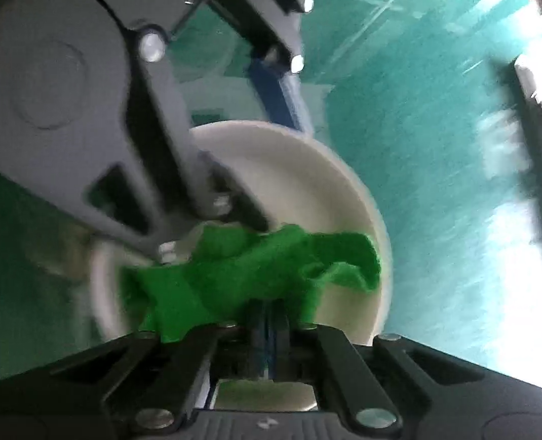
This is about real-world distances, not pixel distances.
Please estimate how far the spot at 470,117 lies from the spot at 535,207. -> About 12.9 cm.
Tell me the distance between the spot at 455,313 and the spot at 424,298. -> About 3.9 cm.
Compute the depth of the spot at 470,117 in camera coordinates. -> About 31.2 cm.
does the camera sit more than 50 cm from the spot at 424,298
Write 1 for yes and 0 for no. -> 0
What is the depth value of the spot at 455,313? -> About 27.1 cm.
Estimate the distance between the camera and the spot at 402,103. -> About 28.0 cm.
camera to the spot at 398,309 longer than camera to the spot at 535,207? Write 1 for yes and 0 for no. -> 0
